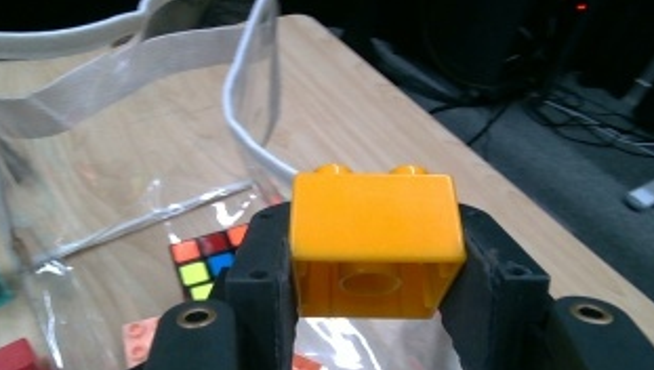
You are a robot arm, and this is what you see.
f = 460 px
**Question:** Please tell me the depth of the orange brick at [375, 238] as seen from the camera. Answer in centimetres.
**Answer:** 8.2 centimetres from the camera.

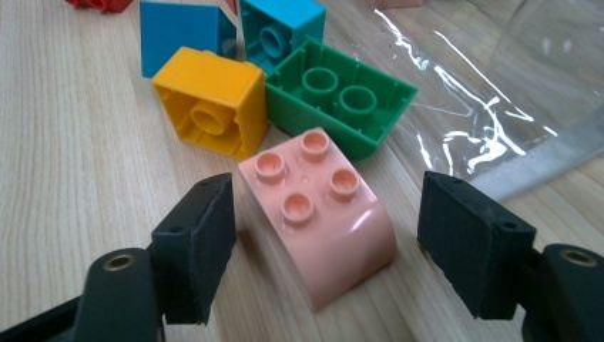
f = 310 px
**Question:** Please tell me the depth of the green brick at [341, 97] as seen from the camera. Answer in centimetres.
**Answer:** 10.9 centimetres from the camera.

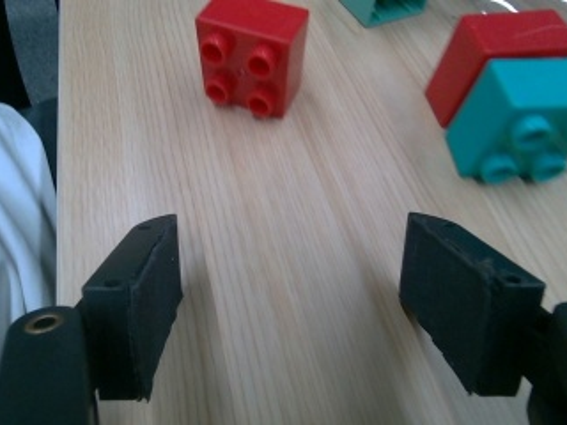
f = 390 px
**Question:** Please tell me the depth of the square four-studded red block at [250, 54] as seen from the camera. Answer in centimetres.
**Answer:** 11.5 centimetres from the camera.

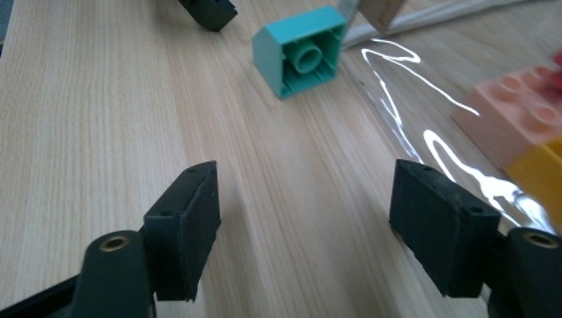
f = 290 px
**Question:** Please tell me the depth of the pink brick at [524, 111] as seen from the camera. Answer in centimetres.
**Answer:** 10.5 centimetres from the camera.

